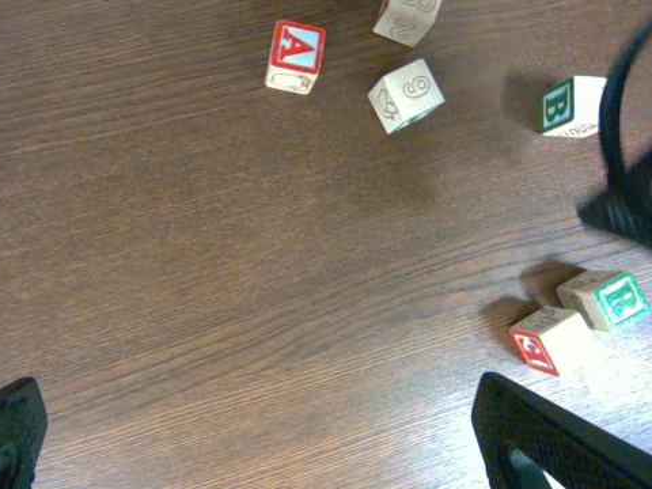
How far does the green-bordered cube @ (x=603, y=294) sit from the gripper fingertips, in inches?
Answer:
10.7
